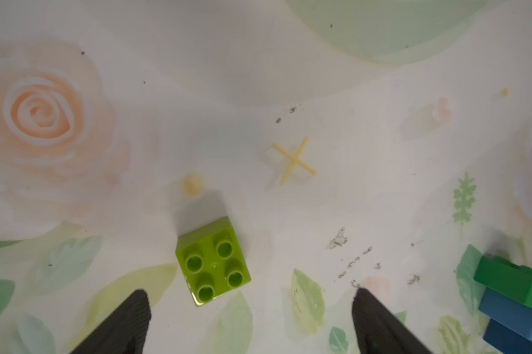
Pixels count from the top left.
Q: how much left or right till im lined up with the green brick @ (208,252)
(A) right: 24 mm (B) left: 24 mm
A: B
Q: Tell me the along-axis distance from the gripper's tips to the green brick @ (208,252).
(A) 55 mm (B) 34 mm
A: B
